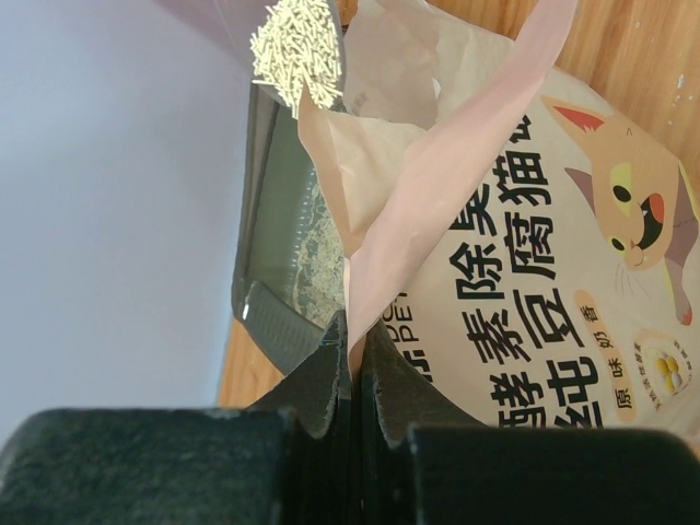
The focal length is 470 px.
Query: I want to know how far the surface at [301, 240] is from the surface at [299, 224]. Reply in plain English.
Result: A string stretched from the surface at [301, 240] to the surface at [299, 224] would measure 1.9cm.
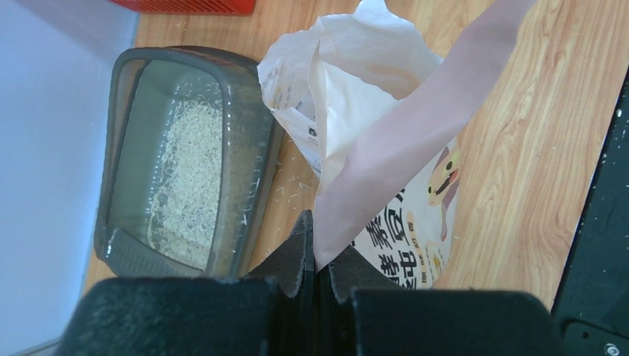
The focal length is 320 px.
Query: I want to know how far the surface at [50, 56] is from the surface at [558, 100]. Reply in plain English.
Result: A string stretched from the surface at [50, 56] to the surface at [558, 100] would measure 70.7cm.
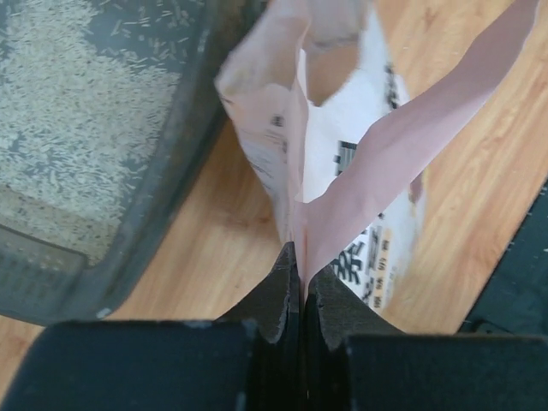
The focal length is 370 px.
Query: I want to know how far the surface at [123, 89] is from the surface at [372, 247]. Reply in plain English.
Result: A string stretched from the surface at [123, 89] to the surface at [372, 247] would measure 28.0cm.
